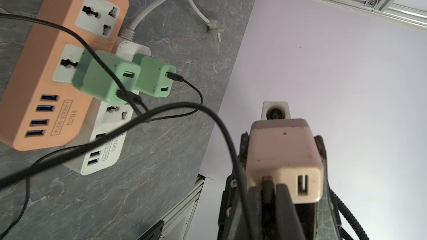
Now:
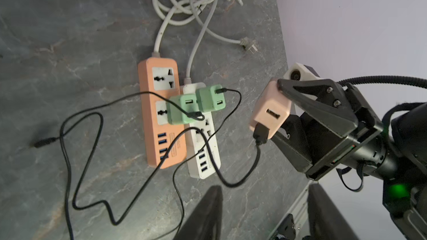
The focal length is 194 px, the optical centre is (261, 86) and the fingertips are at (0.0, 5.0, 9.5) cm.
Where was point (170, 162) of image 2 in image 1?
[40, 142]
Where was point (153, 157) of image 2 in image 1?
[11, 125]
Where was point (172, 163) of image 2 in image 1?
[44, 144]
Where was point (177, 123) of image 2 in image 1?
[90, 93]
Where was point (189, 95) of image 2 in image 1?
[131, 64]
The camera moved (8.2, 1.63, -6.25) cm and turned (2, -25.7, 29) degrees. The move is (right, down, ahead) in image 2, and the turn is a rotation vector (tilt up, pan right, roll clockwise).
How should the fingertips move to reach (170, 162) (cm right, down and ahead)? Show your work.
Same point in image 1: (40, 142)
Lens distortion: small
With the camera's turn undone = (40, 142) rotated by (-2, 25.7, -29) degrees = (212, 191)
Shift in x = 212 - 170 = 42 px
Pixels from centre = 212 - 261 = -49 px
Depth = (focal length · move right - pixels from centre · move ahead) / shift = (194 · 8.2 - (-49) · (-6.25)) / 42 = (1590.8 - 306.25) / 42 = 1284.55 / 42 = 30.6 cm
Right of the camera ≈ -14.4 cm
Down from the camera ≈ 11.2 cm
From the fingertips = (right, down, depth) - fingertips = (-14.4, 11.2, 30.6) - (0.0, 5.0, 9.5) = (-14.4, 6.2, 21.1) cm
Is that point where the fingertips would close? no
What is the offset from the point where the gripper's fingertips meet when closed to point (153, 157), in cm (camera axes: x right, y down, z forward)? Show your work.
Same point in image 1: (11, 125)
Lens distortion: small
With the camera's turn undone = (11, 125) rotated by (-2, 25.7, -29) degrees = (193, 185)
Shift in x = 193 - 153 = 40 px
Pixels from centre = 193 - 261 = -68 px
Depth = (focal length · move right - pixels from centre · move ahead) / shift = (194 · 8.2 - (-68) · (-6.25)) / 40 = (1590.8 - 425) / 40 = 1165.8 / 40 = 29.1 cm
Right of the camera ≈ -16.3 cm
Down from the camera ≈ 10.0 cm
From the fingertips = (right, down, depth) - fingertips = (-16.3, 10.0, 29.1) - (0.0, 5.0, 9.5) = (-16.3, 5.0, 19.6) cm
Is that point where the fingertips would close? no
